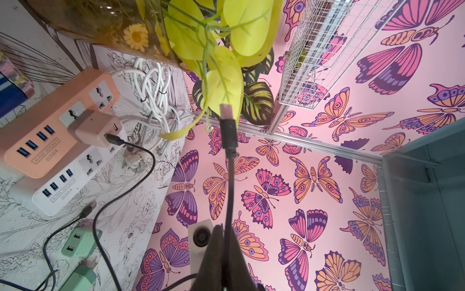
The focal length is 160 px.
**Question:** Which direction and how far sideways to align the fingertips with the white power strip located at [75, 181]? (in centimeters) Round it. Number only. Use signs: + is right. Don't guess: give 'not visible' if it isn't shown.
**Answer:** -22

